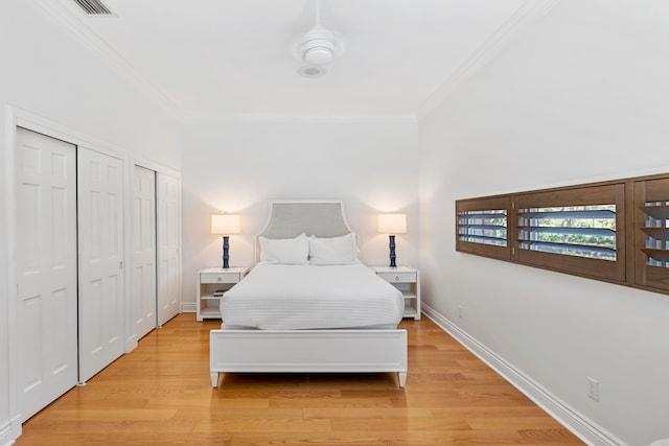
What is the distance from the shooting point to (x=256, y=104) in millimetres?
4434

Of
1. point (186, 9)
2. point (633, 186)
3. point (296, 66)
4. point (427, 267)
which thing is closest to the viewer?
point (633, 186)

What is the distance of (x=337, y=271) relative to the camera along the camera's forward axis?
3.76 m

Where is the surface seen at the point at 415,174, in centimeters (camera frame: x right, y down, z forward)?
(110, -65, 496)

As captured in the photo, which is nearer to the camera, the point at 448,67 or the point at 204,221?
the point at 448,67

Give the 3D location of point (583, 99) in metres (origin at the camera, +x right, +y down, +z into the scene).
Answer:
(1.40, -0.69, 2.05)

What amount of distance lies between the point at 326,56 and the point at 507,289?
222 centimetres

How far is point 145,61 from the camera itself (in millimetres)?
3258

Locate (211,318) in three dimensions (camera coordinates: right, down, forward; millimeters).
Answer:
(-1505, 1165, 4492)

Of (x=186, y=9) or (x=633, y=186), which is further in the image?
(x=186, y=9)

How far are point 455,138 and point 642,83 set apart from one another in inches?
80.8

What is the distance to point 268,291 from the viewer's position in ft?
9.02

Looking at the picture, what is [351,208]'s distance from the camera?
194 inches

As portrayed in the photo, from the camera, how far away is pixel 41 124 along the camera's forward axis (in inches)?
91.3

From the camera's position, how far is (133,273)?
11.5ft

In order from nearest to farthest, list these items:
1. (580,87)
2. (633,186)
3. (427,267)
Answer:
(633,186)
(580,87)
(427,267)

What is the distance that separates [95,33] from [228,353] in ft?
8.59

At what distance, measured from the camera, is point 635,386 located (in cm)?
177

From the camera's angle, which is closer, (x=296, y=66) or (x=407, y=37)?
(x=407, y=37)

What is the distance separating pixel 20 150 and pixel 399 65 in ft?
9.61

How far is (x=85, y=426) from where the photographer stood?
222 centimetres

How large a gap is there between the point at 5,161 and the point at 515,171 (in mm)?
3231

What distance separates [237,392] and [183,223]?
2830 millimetres
